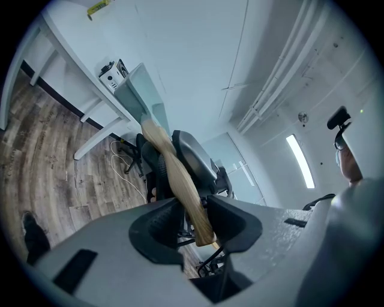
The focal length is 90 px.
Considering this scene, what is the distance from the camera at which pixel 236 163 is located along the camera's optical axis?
234.6 centimetres

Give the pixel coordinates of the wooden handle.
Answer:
(180, 179)

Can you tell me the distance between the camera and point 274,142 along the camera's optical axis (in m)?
2.03

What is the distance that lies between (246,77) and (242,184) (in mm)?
2517

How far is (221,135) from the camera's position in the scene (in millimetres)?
2586

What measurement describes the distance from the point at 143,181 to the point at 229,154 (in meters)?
2.19

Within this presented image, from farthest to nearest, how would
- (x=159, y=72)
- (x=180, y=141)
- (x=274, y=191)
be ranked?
(x=274, y=191) > (x=159, y=72) > (x=180, y=141)

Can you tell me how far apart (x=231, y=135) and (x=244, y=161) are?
85.6 centimetres

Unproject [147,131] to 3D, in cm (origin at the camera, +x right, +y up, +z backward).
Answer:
(-4.8, 2.4, -8.9)

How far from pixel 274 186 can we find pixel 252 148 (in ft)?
4.38

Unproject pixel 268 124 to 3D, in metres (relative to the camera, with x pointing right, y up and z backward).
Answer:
(2.119, 0.793, -2.032)

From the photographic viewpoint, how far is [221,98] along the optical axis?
162.6cm

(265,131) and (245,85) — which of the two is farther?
(265,131)

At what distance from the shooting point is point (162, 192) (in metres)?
0.10

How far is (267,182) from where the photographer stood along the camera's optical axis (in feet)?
6.95

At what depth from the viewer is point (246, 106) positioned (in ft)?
7.58

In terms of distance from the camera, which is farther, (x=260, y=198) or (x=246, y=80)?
(x=260, y=198)

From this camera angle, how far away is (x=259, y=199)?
6.672 feet
